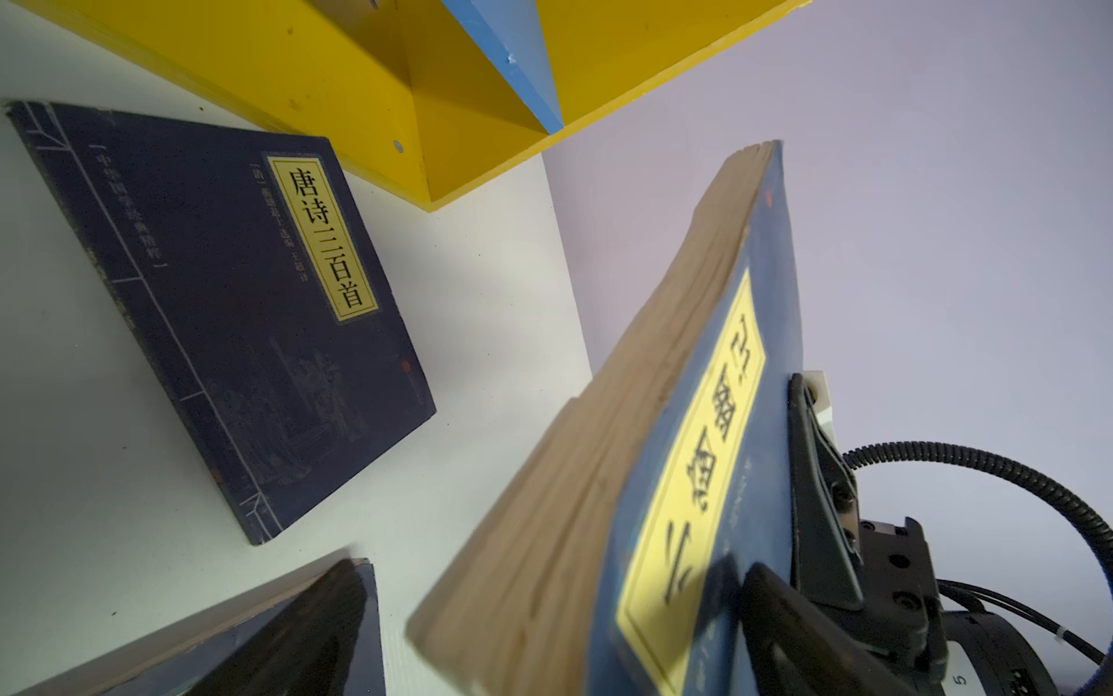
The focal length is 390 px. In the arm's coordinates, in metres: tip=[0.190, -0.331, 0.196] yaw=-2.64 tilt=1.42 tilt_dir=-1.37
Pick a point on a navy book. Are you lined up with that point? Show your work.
Navy book: pixel (214, 218)
Where the gripper would land if lowered vertically: (160, 642)
Gap right in the picture ≈ -0.083 m, ignoring height (the point only appears right of the landing spot because of the viewpoint)
Gap up in the picture ≈ 0.153 m
Picture right, in the arm's axes = (cos(yaw), sin(yaw)) = (cos(-2.64), sin(-2.64)) = (-0.877, -0.481)
Picture up, in the arm's axes = (-sin(yaw), cos(yaw)) = (0.481, -0.877)
Move = gap right × picture right + gap up × picture up = -0.083 × (-0.877, -0.481) + 0.153 × (0.481, -0.877) = (0.146, -0.094) m
Target = tip + move = (0.190, -0.331) + (0.146, -0.094) = (0.336, -0.425) m
Length of the move = √(0.146² + (-0.094)²) = 0.174 m
Lined up (within 0.02 m)? 0.174 ≥ 0.02, so no
